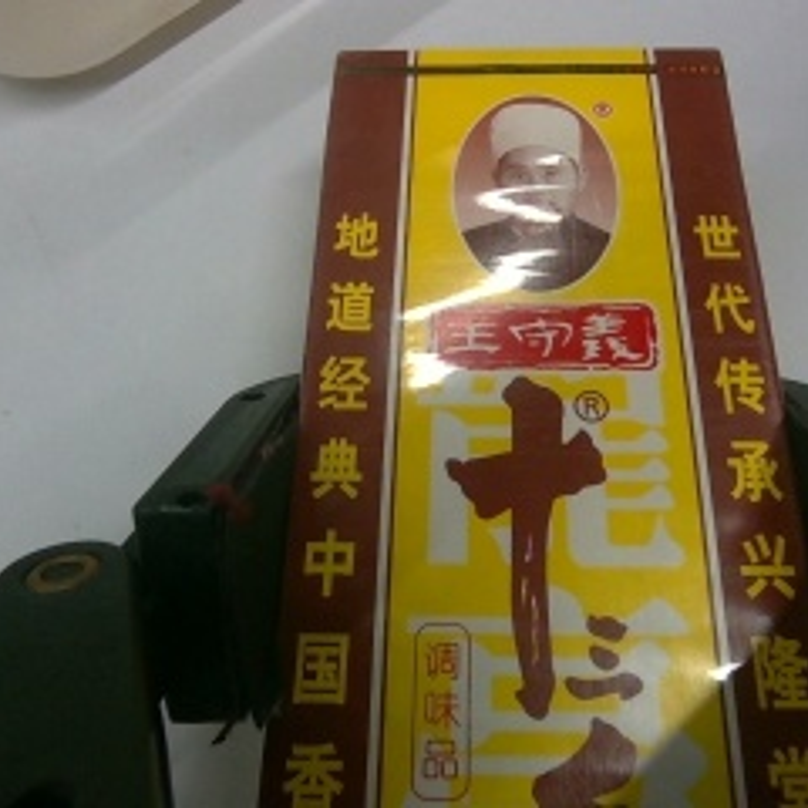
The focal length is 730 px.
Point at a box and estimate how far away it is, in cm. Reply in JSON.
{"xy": [550, 648], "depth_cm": 7.0}
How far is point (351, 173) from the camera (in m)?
0.094
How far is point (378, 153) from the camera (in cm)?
9.5
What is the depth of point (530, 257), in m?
0.087
